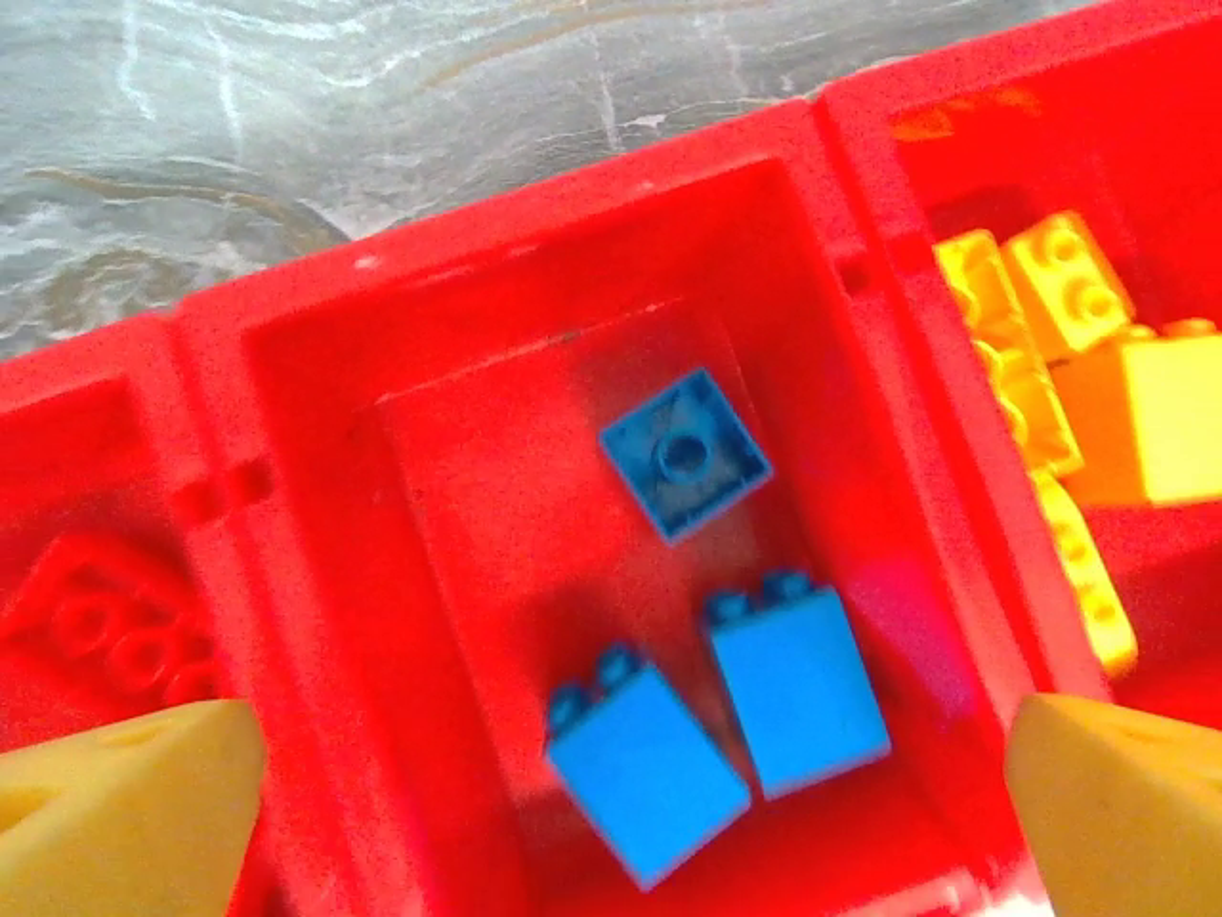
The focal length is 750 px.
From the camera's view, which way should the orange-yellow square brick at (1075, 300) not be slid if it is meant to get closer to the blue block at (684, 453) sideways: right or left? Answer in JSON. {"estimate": "right"}
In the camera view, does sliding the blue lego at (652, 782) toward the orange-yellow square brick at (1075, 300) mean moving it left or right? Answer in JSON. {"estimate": "right"}
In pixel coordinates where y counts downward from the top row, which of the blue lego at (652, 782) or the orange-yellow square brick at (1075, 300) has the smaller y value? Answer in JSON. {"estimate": "the orange-yellow square brick"}
